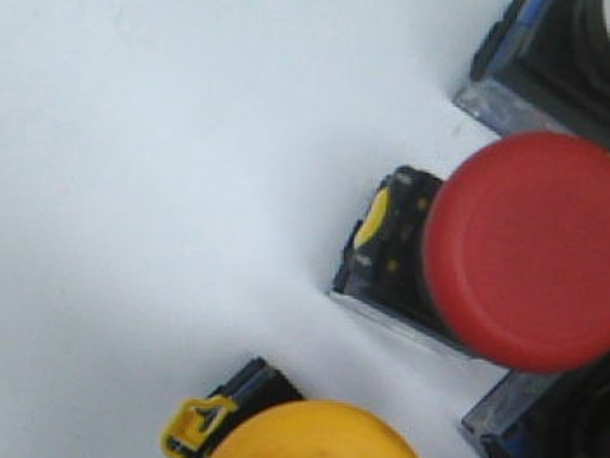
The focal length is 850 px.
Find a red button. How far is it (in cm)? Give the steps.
Location: (541, 248)
Edge pixels: (540, 133), (540, 370)
Size in pixels = 370 - 133 = 237 px
Real size: about 3.8 cm
Distance from the camera = focal length * real size / size in pixels = 850 * 3.8 / 237 = 13.6 cm
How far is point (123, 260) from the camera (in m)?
0.197
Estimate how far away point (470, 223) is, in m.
0.133
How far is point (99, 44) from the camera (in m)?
0.194
